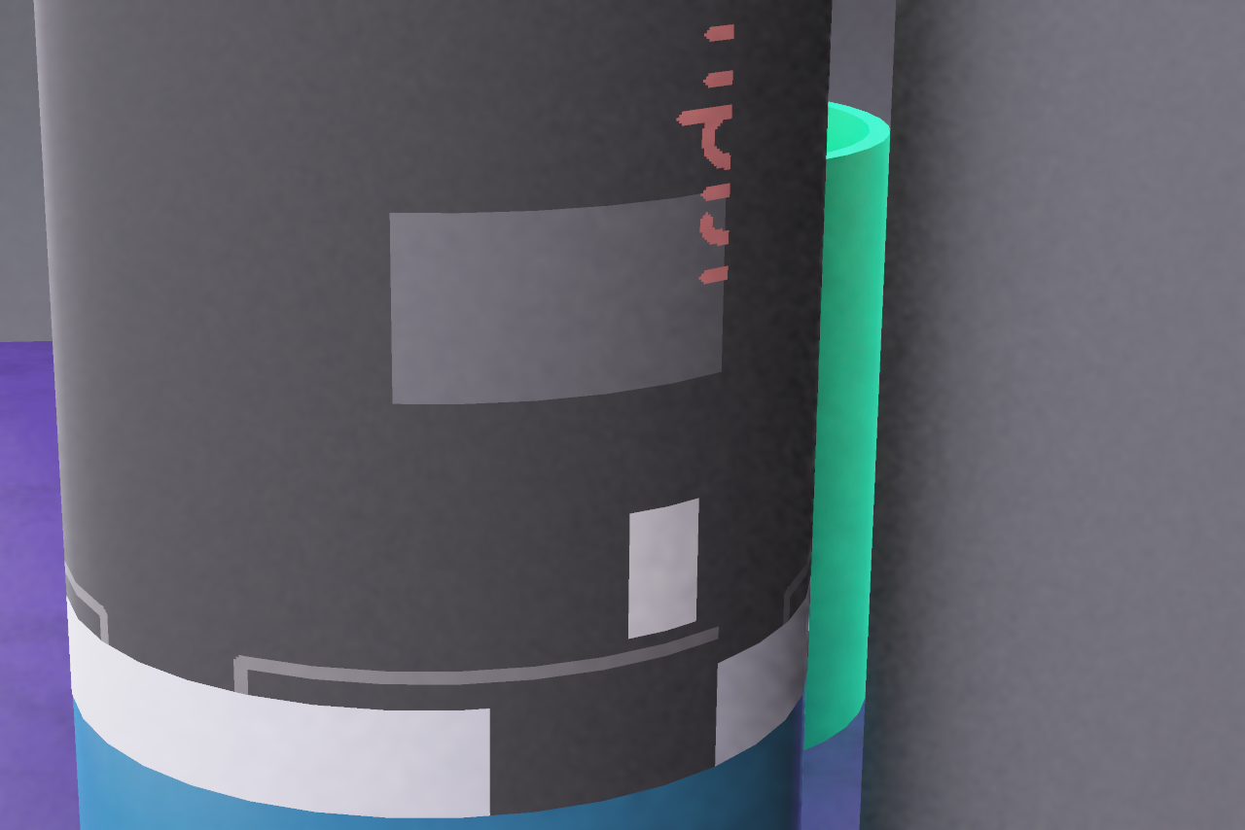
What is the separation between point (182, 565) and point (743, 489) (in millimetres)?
60

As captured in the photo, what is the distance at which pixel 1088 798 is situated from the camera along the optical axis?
0.20m

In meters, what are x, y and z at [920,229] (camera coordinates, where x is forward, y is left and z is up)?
(0.274, -0.033, 0.020)

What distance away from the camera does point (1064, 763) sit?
0.21m

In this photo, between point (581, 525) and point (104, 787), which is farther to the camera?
point (104, 787)

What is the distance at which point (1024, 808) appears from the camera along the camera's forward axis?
8.93 inches

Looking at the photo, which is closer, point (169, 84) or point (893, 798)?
point (169, 84)

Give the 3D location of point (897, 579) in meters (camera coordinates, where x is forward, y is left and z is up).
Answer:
(0.290, -0.032, -0.019)

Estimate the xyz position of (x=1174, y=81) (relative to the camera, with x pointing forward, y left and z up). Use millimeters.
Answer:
(178, -39, 24)

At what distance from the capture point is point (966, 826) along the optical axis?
25.2cm

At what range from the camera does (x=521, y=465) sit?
251 millimetres

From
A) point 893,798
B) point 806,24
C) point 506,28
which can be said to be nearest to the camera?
point 506,28

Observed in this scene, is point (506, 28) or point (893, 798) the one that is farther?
point (893, 798)

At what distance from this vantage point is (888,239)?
0.29m

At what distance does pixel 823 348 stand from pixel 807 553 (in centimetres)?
7.3

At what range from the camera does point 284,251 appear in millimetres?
245

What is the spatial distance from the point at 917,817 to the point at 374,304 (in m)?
0.09

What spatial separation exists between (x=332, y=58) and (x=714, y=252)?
4.5cm

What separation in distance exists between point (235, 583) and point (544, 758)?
0.121 feet

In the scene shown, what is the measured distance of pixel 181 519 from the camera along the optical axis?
259mm

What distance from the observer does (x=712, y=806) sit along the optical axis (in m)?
0.28

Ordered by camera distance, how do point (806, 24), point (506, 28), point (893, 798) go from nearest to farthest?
point (506, 28), point (806, 24), point (893, 798)
